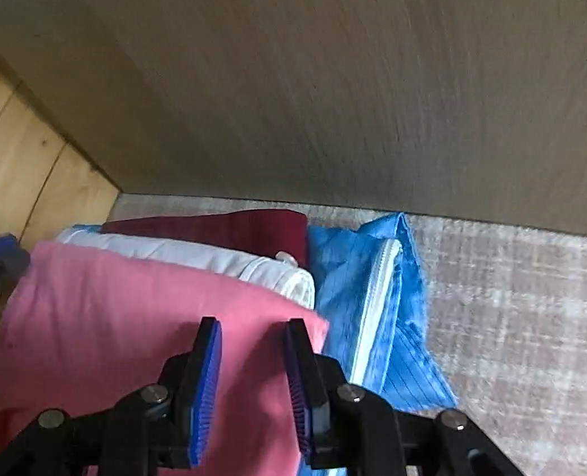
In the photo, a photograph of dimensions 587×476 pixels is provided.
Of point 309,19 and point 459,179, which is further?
point 459,179

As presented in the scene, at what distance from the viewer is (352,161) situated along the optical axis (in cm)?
22.7

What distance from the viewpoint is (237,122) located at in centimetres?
23.4

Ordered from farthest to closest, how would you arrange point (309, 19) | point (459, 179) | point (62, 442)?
point (459, 179)
point (309, 19)
point (62, 442)

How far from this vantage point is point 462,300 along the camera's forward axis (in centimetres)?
21.6

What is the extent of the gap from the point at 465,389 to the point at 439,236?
4.30 inches

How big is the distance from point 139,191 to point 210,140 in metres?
0.179

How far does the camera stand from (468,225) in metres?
0.232

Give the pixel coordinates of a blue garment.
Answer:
(368, 290)

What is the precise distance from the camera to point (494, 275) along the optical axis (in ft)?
0.695

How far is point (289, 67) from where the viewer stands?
0.180m

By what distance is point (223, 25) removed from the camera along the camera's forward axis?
0.547ft

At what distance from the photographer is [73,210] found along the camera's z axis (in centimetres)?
36.8

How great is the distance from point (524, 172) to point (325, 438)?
0.188 m

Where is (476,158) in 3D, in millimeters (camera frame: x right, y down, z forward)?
(111, -47, 184)

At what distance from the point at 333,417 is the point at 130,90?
268 millimetres

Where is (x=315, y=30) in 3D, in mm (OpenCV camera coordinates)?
(14, -105, 155)

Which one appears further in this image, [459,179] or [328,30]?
[459,179]
